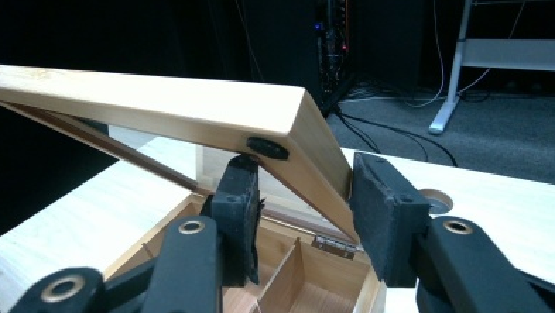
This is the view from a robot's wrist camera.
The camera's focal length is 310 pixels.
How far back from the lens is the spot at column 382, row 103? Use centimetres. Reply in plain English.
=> Close to 202.0 cm.
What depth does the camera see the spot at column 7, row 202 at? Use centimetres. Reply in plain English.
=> Roughly 103.6 cm.
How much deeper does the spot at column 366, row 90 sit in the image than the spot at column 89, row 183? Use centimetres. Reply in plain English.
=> Close to 163.2 cm.
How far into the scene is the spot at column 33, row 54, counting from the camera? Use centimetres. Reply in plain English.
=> Roughly 103.1 cm.
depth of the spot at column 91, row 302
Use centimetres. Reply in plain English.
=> About 5.2 cm.
